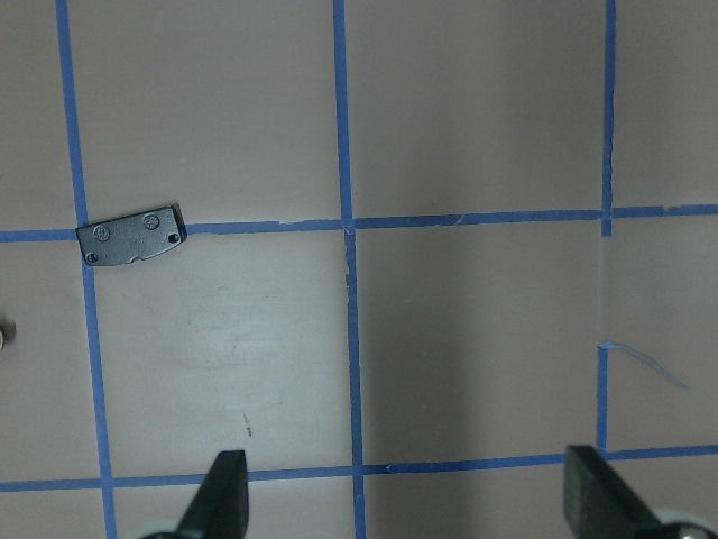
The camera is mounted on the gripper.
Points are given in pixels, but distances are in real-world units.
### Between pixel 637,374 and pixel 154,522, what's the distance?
19 inches.

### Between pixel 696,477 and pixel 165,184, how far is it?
23 inches.

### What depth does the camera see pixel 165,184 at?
18 inches.

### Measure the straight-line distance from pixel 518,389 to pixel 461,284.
5 inches.

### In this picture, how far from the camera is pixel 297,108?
18 inches.

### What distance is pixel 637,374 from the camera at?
20 inches.

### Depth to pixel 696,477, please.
21 inches.

